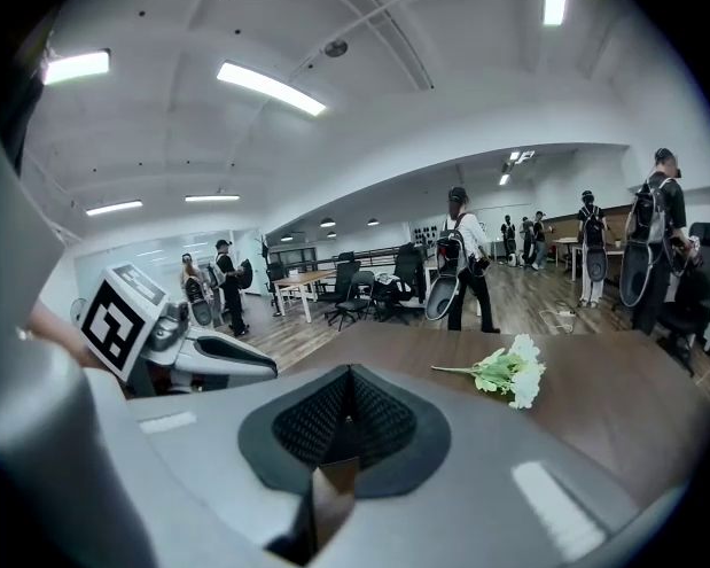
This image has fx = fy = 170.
So which is further, the point at (238,236) or the point at (256,166)?
the point at (238,236)
How far off is the point at (450,177) from whoever took this picture? Round it.
14ft
Measure how far the point at (397,186) and the point at (256,166) are from each other. Round it.
13ft
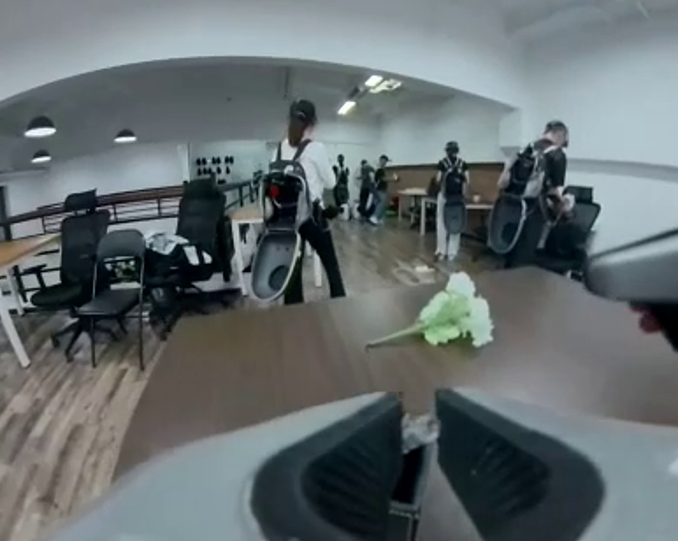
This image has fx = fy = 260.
So which is further, the point at (223,81) or the table at (575,357)?
the point at (223,81)
How far off is the point at (394,241) from whoever took this picture? Round it.
15ft
Measure how far the point at (564,71) and the table at (575,357) are from each other. Round it.
13ft
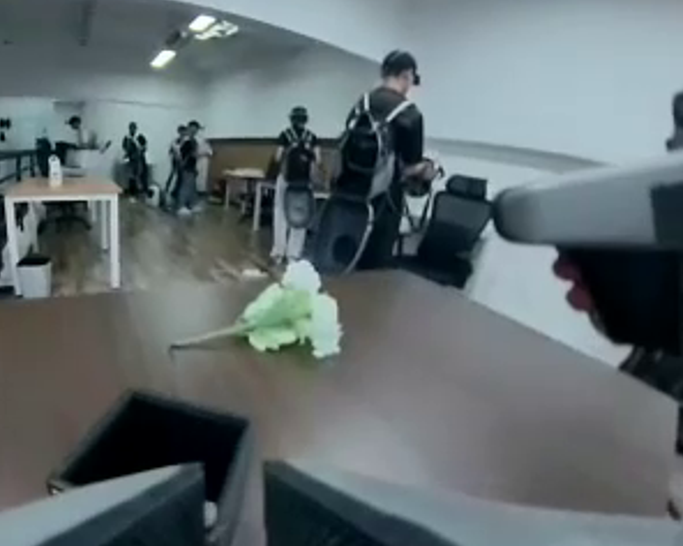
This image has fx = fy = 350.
So which is further, the black square open-topped pen holder at (151,445) or the point at (102,342)?
the point at (102,342)
How far off is the point at (51,51) from whoever took this picture? Round it.
12ft
Measure how far the black square open-topped pen holder at (151,445) and the point at (102,342) are from each other. Round it.
1ft
